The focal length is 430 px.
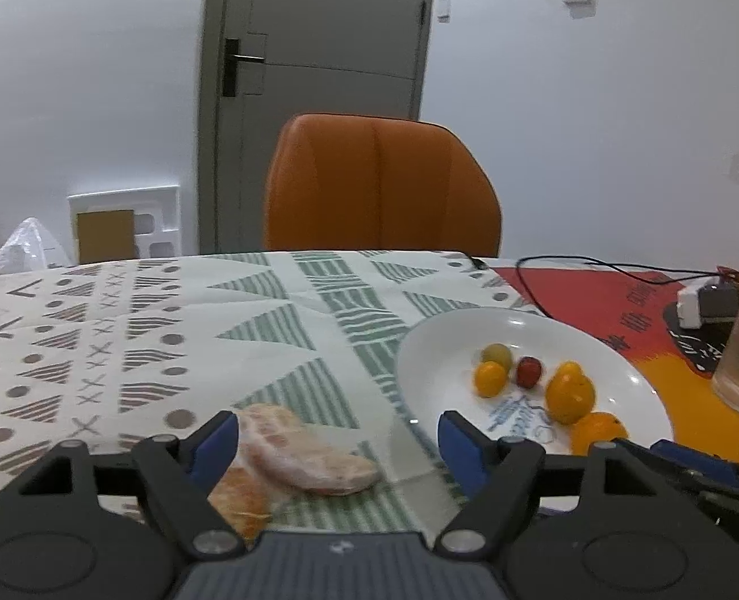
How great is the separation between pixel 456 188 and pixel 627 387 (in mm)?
604

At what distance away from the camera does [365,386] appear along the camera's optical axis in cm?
29.4

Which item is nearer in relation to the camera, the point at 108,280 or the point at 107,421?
the point at 107,421

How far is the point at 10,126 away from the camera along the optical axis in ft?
3.545

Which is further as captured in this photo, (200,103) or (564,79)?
(200,103)

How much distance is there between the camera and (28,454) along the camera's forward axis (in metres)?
0.177

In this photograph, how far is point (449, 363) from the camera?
308 millimetres

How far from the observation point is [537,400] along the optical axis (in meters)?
0.297

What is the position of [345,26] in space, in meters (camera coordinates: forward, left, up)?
(1.405, 0.075, 1.075)

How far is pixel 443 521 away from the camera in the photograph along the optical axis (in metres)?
0.201

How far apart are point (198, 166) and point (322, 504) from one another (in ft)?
5.072

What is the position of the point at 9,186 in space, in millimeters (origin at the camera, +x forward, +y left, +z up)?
(1180, 1415, 479)

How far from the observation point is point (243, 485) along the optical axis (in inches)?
7.40

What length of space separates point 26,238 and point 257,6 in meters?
1.206

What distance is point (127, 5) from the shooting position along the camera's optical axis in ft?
3.509

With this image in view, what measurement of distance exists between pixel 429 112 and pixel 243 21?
82.0 cm

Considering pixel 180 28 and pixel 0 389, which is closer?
pixel 0 389

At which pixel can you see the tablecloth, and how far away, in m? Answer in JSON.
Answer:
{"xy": [117, 336], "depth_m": 0.301}
